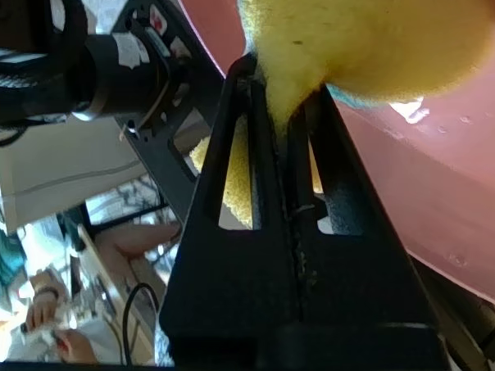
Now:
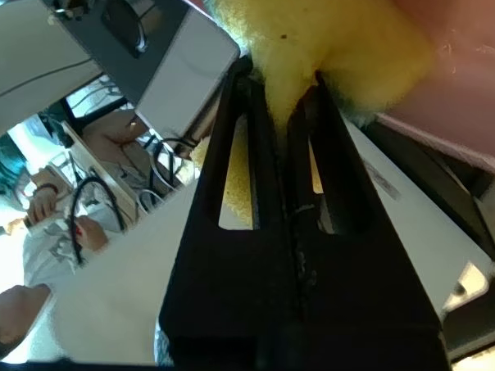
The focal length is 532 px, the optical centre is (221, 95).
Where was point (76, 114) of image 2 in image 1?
[92, 219]
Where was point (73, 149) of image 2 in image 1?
[83, 254]
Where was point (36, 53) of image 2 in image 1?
[70, 155]
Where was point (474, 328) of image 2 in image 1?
out of view
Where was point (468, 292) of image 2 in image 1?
out of view
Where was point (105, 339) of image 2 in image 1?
out of view
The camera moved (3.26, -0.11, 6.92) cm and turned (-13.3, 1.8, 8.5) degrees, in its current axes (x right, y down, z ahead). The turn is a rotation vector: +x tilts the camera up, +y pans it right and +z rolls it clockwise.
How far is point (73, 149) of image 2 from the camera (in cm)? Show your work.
Match in image 1: (83, 254)
Lens distortion: small
Corrected for the turn = (83, 254) rotated by (13.3, -1.8, -8.5) degrees = (87, 146)
Disparity in x = 87 − 73 = 14 px
Pixels from centre = 87 − 221 = -134 px
Depth = (focal length × move right − pixels from centre × move ahead) / disparity = (532 × 3.26 − (-134) × 6.92) / 14 = (1734.32 − (-927.28)) / 14 = 2661.6 / 14 = 190.1 cm
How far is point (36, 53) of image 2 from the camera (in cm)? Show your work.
Match in image 1: (70, 155)
Lens distortion: small
Corrected for the turn = (70, 155) rotated by (13.3, -1.8, -8.5) degrees = (54, 55)
Disparity in x = 54 − 36 = 18 px
Pixels from centre = 54 − 221 = -167 px
Depth = (focal length × move right − pixels from centre × move ahead) / disparity = (532 × 3.26 − (-167) × 6.92) / 18 = (1734.32 − (-1155.64)) / 18 = 2889.96 / 18 = 160.6 cm
